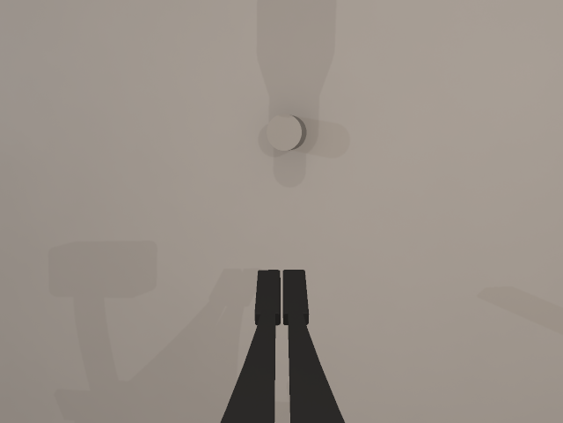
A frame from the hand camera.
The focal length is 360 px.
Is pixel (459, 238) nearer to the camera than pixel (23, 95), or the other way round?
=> I'd say pixel (459, 238).
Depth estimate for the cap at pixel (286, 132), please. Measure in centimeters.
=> Its depth is about 21.9 cm.
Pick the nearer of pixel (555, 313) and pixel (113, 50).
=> Pixel (555, 313) sits closer.
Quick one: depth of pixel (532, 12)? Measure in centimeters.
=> Approximately 19.3 cm.
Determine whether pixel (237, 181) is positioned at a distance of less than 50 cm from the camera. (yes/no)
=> Yes.
